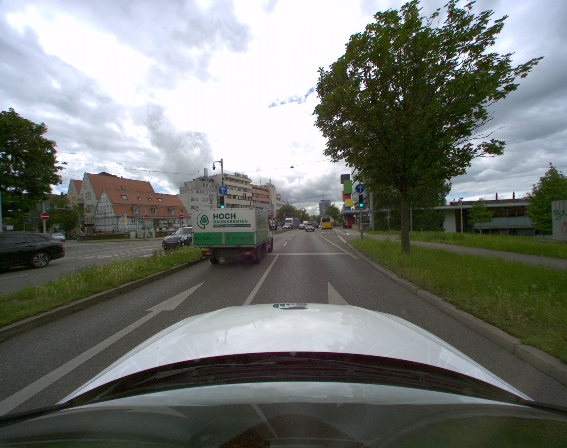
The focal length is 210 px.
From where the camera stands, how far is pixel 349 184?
1851 inches

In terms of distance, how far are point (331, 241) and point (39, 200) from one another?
24.8 metres

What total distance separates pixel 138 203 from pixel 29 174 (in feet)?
119

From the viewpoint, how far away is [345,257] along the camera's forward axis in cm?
936

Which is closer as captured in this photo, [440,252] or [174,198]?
[440,252]

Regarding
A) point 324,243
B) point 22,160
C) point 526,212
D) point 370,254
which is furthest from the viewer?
point 526,212

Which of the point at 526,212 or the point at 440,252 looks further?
the point at 526,212

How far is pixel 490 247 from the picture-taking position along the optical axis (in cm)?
990

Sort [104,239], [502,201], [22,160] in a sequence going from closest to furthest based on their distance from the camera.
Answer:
[22,160] → [104,239] → [502,201]

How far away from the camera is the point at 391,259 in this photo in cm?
712

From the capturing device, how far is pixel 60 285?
182 inches

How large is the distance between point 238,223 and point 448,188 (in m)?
30.7

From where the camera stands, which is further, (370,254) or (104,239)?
(104,239)

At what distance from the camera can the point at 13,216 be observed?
17.8 meters

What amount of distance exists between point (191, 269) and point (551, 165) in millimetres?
35372

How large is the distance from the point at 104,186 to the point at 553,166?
87.2m

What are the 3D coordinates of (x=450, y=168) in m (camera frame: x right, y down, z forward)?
(6.59, -2.14, 8.57)

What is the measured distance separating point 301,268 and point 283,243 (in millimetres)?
9059

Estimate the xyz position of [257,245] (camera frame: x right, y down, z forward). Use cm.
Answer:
(-106, 79, 754)

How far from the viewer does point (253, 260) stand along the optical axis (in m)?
7.27

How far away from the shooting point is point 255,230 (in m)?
7.10

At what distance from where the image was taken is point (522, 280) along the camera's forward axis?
13.5 feet

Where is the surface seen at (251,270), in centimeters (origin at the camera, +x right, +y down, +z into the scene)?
(-117, 157, 700)
